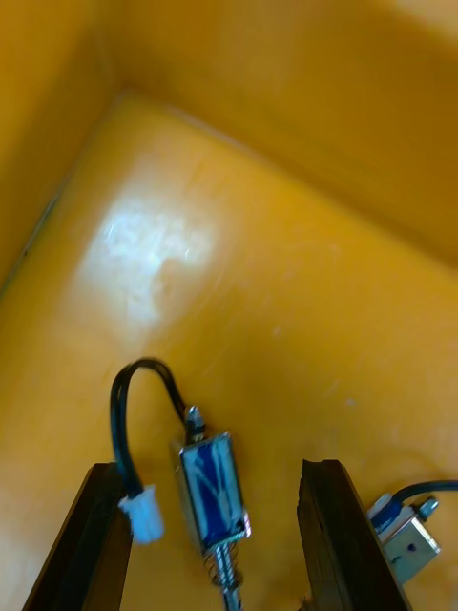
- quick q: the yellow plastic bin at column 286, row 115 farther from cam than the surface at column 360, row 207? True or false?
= false
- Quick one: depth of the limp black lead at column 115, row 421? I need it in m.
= 0.077
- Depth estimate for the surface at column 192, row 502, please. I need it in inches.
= 4.1
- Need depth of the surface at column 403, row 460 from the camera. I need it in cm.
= 12.5
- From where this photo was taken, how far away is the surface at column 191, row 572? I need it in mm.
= 118
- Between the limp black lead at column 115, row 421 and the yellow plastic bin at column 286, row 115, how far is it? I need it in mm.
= 90
